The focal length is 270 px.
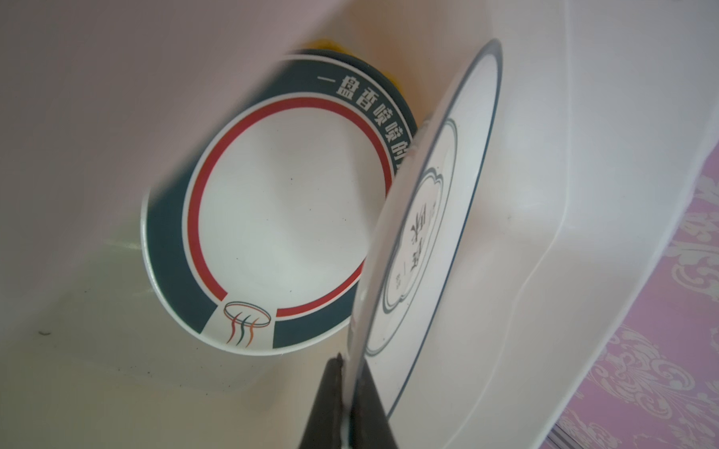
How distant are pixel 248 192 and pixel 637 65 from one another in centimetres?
18.4

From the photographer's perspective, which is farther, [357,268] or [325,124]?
[357,268]

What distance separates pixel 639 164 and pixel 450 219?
0.093 m

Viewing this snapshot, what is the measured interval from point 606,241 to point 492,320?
0.083 metres

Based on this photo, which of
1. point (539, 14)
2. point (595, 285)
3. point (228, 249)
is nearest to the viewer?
point (539, 14)

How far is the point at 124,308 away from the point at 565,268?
0.970ft

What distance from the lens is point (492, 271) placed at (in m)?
0.208

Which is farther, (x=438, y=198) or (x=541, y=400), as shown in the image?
(x=541, y=400)

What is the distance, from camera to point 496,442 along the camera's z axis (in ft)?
0.519

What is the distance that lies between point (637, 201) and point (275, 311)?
0.738ft

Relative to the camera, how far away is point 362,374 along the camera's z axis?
83 millimetres

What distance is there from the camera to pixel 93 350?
0.172 m

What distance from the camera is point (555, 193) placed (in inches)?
7.24

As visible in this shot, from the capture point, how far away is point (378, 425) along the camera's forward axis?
66mm

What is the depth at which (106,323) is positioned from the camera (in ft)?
0.560

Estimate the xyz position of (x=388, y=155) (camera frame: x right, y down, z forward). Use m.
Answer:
(0.020, -0.046, 0.192)

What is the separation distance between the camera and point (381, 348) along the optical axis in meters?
0.132

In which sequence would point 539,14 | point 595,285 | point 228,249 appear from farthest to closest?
point 595,285 → point 228,249 → point 539,14

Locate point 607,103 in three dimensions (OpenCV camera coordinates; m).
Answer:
(0.116, -0.053, 0.129)

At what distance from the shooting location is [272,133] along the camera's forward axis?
144 millimetres

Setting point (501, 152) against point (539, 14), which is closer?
point (539, 14)

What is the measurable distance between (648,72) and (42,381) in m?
0.352

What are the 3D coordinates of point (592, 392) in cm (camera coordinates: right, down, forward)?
(46.3, 31.3, 56.2)
